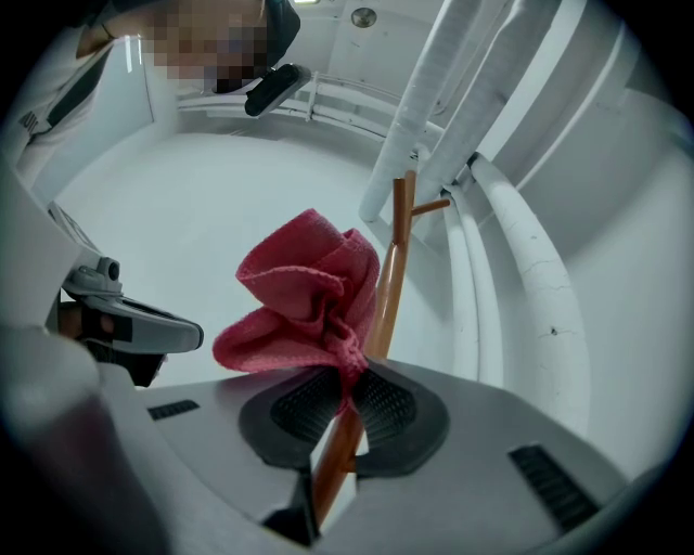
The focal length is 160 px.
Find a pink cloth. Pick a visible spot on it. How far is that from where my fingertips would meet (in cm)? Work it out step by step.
Where the fingertips would meet: pixel (338, 353), depth ≈ 10.7 cm
Pink cloth: pixel (311, 274), depth ≈ 9.1 cm
Forward = object depth - fingertip depth = 9.1 - 10.7 = -1.6 cm
Right of the fingertips ≈ -1.4 cm
Down from the fingertips ≈ -5.4 cm
Straight-line distance = √(forward² + right² + down²) = √((-1.6)² + (-1.4)² + (-5.4)²) = 5.8 cm
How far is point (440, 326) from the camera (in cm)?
65.0
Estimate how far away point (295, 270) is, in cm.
8.8
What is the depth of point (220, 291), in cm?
48.7
